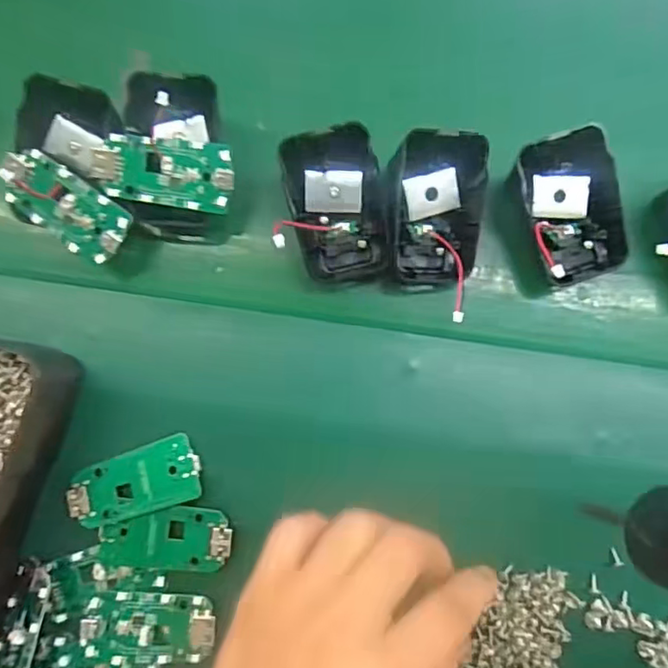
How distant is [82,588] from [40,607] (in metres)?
0.019

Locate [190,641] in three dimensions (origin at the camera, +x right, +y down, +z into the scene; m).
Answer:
(-0.068, 0.145, 0.269)

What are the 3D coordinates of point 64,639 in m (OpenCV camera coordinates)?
(-0.132, 0.150, 0.280)

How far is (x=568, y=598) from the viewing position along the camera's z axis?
27.3 centimetres

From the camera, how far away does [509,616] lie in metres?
0.272

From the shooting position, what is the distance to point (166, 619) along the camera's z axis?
0.275 metres

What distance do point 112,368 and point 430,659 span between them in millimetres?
207

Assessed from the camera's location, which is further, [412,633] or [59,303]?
[59,303]

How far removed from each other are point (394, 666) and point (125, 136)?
0.250m

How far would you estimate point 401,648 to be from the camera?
19.8 centimetres

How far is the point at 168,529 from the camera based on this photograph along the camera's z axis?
11.02 inches

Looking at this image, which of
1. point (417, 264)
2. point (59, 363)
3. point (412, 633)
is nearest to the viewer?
point (412, 633)

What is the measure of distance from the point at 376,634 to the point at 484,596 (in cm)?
5.8

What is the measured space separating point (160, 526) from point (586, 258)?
0.250m

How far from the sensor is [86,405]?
298 mm

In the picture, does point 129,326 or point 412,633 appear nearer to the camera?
point 412,633

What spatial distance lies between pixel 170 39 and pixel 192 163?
3.427ft

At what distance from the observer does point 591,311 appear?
0.962 feet

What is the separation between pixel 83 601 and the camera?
281 mm

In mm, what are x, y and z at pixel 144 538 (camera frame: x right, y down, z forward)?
(-92, 99, 278)

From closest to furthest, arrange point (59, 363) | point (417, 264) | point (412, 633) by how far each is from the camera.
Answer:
point (412, 633), point (59, 363), point (417, 264)

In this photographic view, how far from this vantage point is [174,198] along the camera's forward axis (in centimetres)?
27.8

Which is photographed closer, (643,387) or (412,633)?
(412,633)
